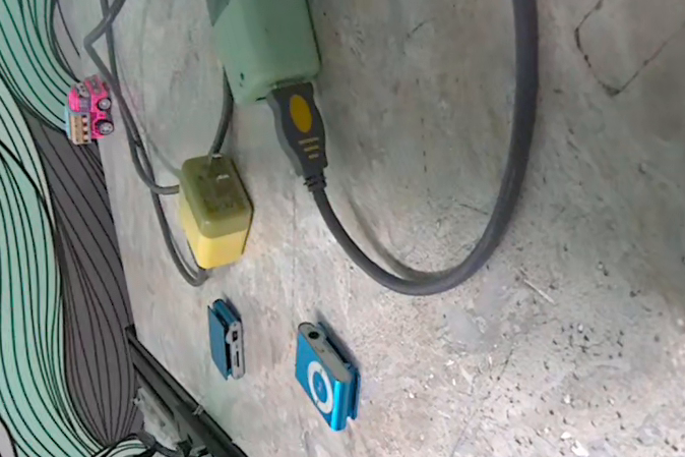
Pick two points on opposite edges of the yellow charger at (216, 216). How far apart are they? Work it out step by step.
Real span ≈ 5.7 cm
Opposite edges: (194, 158), (234, 262)
Span in the image = √((234 − 194)² + (262 − 158)²) = 111 px
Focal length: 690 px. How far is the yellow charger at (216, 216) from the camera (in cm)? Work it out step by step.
Depth = focal length × real span ÷ span in the image = 690 × 5.7 ÷ 111 = 35.4 cm
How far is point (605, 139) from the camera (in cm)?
16.4
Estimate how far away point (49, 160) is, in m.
0.71
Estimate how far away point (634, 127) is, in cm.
15.6
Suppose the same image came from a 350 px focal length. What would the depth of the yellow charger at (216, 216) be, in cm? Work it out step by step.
Depth = focal length × real span ÷ span in the image = 350 × 5.7 ÷ 111 = 18.0 cm
